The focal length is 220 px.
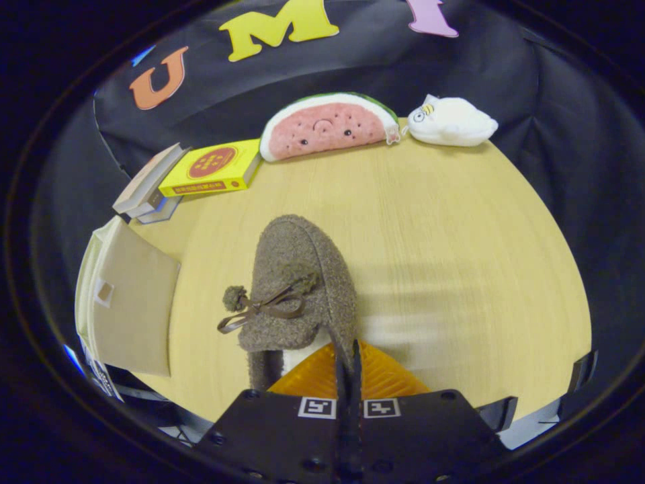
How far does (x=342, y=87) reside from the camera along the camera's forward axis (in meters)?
0.518

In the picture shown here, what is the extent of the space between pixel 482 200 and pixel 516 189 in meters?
0.106

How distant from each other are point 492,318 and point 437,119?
406 millimetres

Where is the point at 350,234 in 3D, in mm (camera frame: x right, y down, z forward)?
(39, -11, 304)

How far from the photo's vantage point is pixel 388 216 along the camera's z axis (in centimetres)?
30.7

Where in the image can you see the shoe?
(297, 282)

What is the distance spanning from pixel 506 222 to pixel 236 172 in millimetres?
519

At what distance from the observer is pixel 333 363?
0.107m

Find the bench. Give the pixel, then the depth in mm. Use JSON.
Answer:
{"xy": [459, 235], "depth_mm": 261}

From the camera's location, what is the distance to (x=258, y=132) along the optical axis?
675 mm

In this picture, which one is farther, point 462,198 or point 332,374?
point 462,198

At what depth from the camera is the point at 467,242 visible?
0.826ft

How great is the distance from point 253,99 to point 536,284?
2.998 ft

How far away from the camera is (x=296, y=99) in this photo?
0.561 m

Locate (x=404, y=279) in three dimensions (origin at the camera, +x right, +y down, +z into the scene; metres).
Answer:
(0.099, 0.053, 0.248)

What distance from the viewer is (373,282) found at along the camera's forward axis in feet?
0.836

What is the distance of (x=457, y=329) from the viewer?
195mm

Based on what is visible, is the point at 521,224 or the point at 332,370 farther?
the point at 521,224

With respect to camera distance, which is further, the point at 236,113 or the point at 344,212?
the point at 236,113
